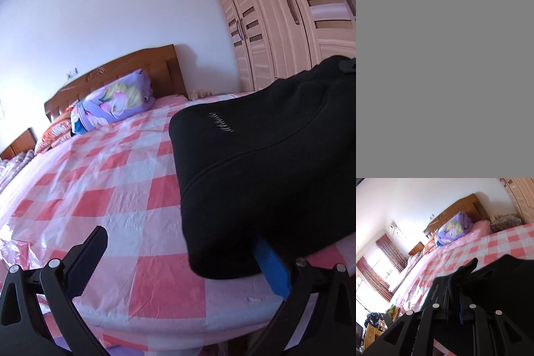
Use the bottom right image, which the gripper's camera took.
the black pants @ [514, 294] distance from lens - 5.3 inches
pixel [513, 249] distance from lens - 9.2 inches
pixel [489, 319] distance from lens - 2.3 inches
pixel [513, 318] distance from lens - 4.0 inches
pixel [387, 302] distance from lens - 110.4 inches
